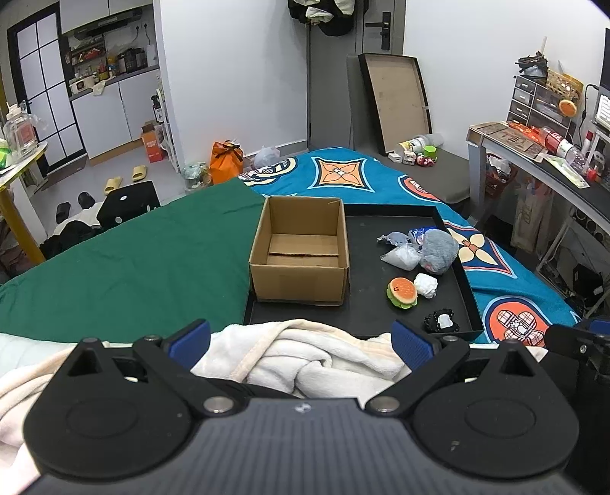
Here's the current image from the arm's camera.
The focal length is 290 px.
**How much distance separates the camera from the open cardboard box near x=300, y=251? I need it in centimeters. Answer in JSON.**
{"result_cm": 56.3}

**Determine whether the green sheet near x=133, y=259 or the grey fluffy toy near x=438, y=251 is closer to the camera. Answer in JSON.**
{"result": "grey fluffy toy"}

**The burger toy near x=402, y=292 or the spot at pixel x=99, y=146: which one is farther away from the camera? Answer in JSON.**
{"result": "spot at pixel x=99, y=146"}

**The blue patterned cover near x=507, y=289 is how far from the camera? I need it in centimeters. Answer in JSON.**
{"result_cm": 47.2}

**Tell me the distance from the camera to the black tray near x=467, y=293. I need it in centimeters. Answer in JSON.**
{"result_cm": 46.1}

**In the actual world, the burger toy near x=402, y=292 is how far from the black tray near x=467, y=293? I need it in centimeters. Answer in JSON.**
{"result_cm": 14.0}

